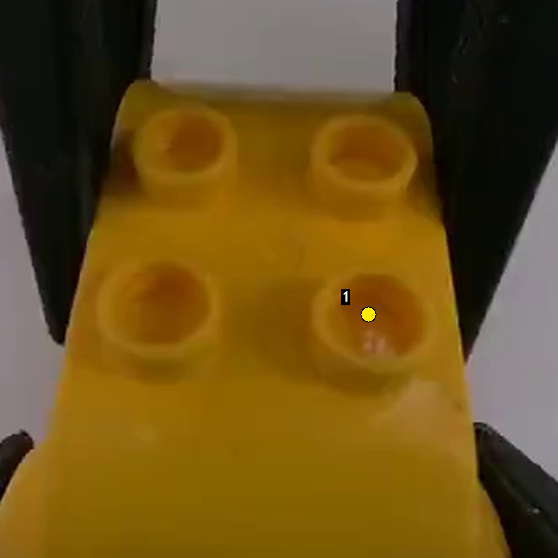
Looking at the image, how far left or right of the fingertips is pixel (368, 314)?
It comes to 1.0 centimetres to the right.
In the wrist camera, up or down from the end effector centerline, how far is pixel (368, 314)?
About 4.1 centimetres up.
